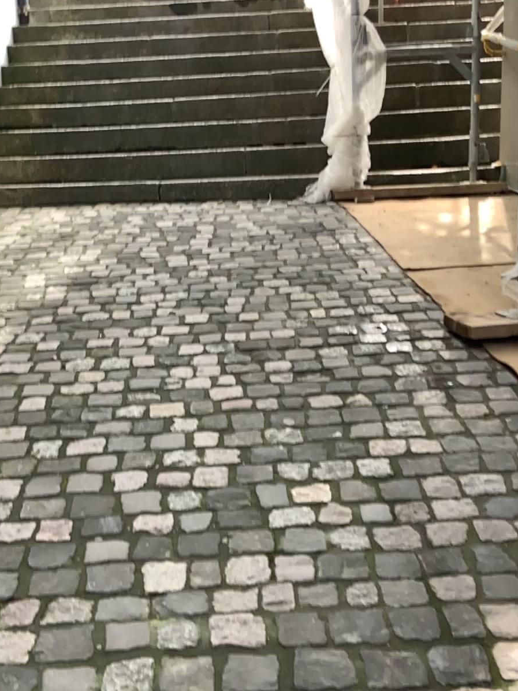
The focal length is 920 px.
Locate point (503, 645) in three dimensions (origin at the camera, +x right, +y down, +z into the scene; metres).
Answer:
(0.43, 0.52, 1.60)

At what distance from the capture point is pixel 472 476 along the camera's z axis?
85.8 inches

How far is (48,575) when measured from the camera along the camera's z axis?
1865 mm

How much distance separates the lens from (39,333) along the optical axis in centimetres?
327

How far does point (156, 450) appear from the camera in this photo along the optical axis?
2.38 m

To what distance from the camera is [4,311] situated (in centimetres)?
353

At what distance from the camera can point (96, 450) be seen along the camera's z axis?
239 cm

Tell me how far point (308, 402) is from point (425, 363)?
1.51 feet

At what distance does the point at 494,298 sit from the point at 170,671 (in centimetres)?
216

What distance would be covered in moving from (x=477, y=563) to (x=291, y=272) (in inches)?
87.3

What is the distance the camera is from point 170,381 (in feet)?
9.21

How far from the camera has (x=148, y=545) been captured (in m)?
1.95

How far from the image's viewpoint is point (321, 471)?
2231mm

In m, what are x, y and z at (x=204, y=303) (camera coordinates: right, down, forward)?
(-0.21, -0.16, 3.54)

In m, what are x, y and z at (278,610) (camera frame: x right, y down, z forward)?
(0.04, 0.50, 1.73)
